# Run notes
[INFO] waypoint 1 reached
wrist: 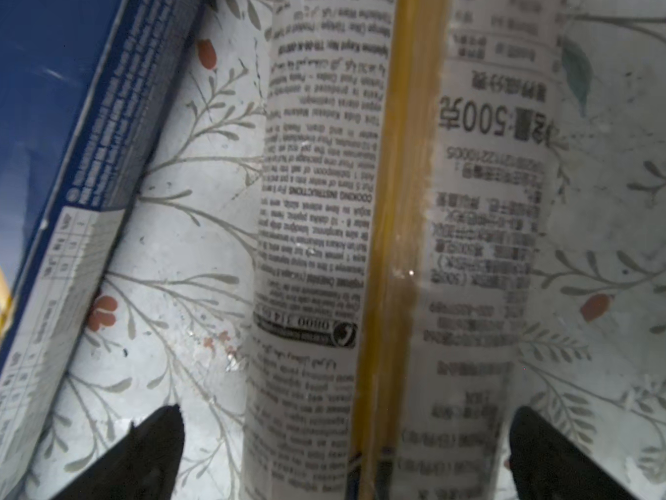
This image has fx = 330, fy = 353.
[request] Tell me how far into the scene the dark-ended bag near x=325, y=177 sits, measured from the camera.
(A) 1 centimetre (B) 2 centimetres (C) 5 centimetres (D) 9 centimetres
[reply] (D)
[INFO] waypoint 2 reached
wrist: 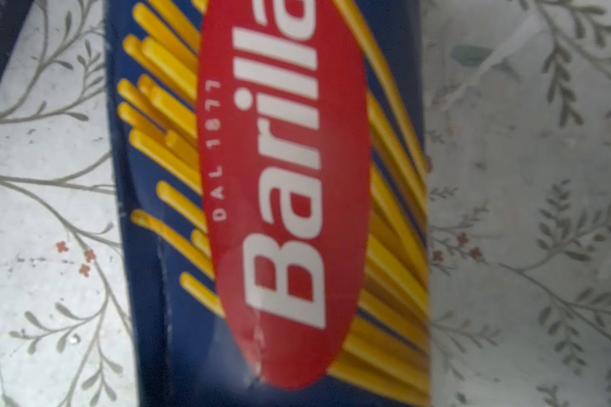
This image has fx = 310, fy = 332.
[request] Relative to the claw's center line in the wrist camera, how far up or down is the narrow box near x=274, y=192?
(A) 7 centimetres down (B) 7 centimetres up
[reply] (B)
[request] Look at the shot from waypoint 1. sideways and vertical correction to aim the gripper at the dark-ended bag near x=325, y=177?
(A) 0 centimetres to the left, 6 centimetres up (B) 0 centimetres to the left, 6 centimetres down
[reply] (A)
